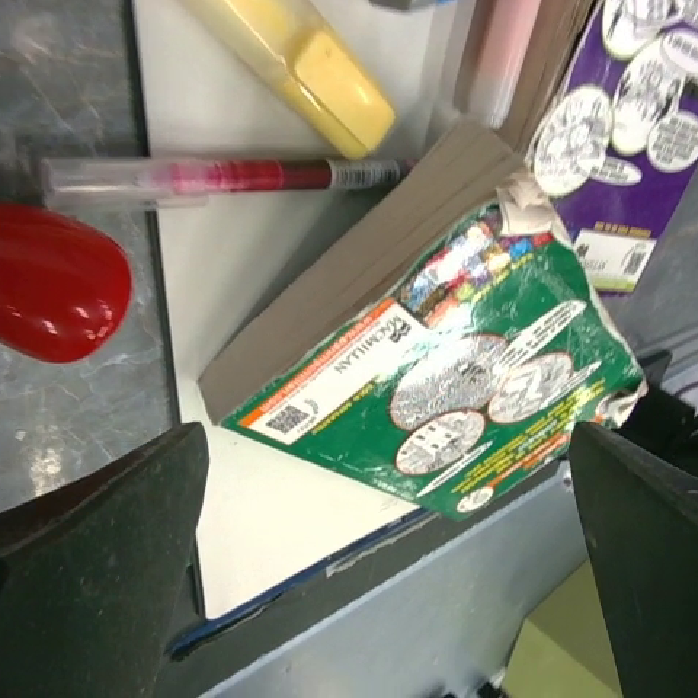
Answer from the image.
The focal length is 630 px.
1. If a zoomed-in crop is centered on the yellow highlighter at [275, 32] and I want it on the red pen at [138, 182] instead, which way do I slide the crop, left or right?
left
2. Trimming the image from the bottom edge upward, which of the yellow highlighter at [275, 32] or the red pen at [138, 182] stays visible longer?
the yellow highlighter
3. With only the camera's flash as light, would the purple book at [665, 50] receive less flash light than the red pen at [138, 182]?
yes
4. If the camera moved only as far as the red pen at [138, 182] is away, would it still fall short of the purple book at [665, 50]?
yes
5. To slip past the red pen at [138, 182] without contact, should the gripper travel along the right or left part of the frame?
right
6. To move the yellow highlighter at [275, 32] onto the spot of the purple book at [665, 50] by the shortest path, which way does it go in the image, left or right?
right
